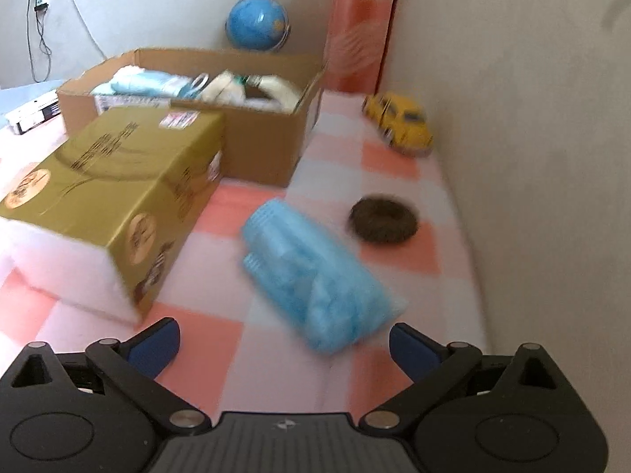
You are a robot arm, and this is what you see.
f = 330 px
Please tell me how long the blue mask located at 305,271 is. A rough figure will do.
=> About 85 millimeters
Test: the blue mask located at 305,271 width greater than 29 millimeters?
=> Yes
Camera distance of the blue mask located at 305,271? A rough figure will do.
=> About 153 millimeters
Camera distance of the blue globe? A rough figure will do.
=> About 850 millimeters
